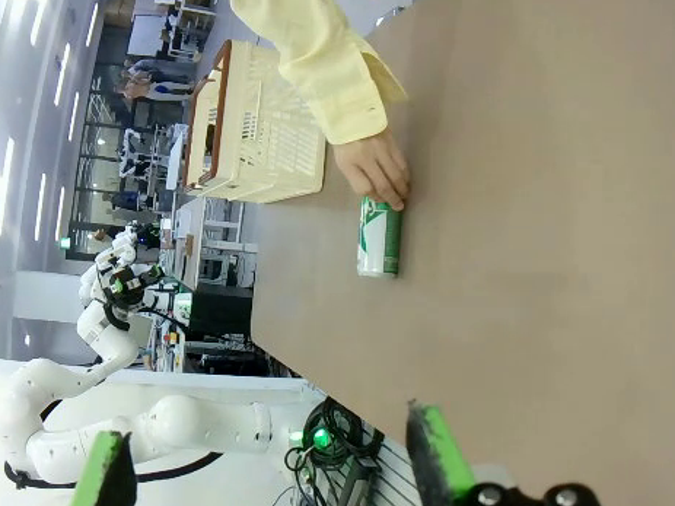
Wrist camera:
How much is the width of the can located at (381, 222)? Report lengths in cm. 5.4 cm
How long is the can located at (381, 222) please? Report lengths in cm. 9.6 cm
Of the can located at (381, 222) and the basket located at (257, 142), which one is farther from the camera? the basket
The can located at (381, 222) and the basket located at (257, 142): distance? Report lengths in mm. 328 mm
